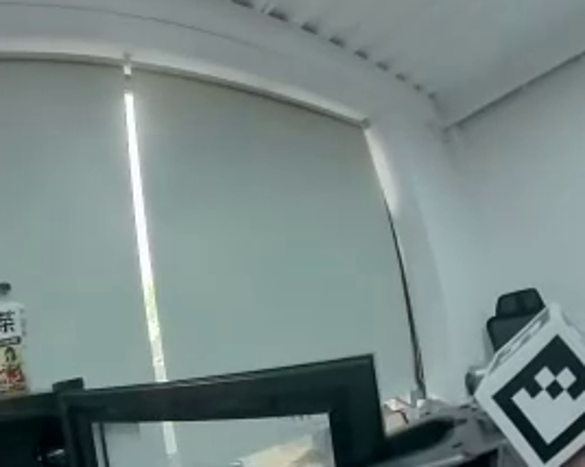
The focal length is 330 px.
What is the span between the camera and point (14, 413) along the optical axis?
0.30 meters

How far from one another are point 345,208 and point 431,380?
129.7 centimetres

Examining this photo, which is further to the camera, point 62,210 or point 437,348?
point 437,348

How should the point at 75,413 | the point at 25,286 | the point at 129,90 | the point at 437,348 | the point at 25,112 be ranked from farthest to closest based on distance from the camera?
1. the point at 437,348
2. the point at 129,90
3. the point at 25,112
4. the point at 25,286
5. the point at 75,413

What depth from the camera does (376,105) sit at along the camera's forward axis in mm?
2626

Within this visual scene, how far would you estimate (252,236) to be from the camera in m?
1.63

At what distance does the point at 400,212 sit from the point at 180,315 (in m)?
1.77

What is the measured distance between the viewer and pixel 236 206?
164.6cm

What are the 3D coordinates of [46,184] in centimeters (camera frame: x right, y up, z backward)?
(-95.9, 24.9, -111.8)

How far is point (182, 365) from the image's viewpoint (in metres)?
1.18

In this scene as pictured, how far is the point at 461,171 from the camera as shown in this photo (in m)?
3.11

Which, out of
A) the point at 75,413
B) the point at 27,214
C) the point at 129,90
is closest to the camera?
the point at 75,413

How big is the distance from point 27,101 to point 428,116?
299.1 centimetres

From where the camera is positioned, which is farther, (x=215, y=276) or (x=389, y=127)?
(x=389, y=127)

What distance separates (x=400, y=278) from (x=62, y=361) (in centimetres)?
208.2

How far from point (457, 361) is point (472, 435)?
2224 millimetres

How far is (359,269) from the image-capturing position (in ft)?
6.70

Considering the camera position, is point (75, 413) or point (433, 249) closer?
point (75, 413)

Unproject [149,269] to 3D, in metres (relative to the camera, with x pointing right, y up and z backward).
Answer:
(-0.573, -0.131, -1.249)

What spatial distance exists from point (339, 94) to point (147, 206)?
1643 millimetres

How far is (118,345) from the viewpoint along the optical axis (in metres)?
1.06

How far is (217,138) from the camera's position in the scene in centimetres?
174.1

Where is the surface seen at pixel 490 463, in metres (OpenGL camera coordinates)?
(0.138, -0.137, -0.175)
